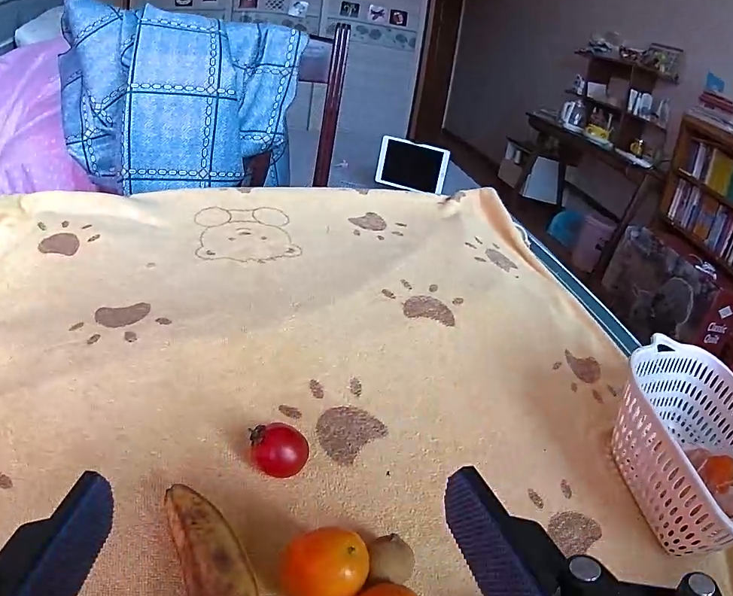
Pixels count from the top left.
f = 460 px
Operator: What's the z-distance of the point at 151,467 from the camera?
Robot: Approx. 21.0 cm.
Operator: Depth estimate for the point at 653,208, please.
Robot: Approx. 213.2 cm.
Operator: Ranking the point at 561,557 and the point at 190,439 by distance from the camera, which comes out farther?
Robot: The point at 190,439.
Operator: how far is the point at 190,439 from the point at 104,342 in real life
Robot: Approx. 9.4 cm.
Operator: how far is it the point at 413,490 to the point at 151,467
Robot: Approx. 14.3 cm.
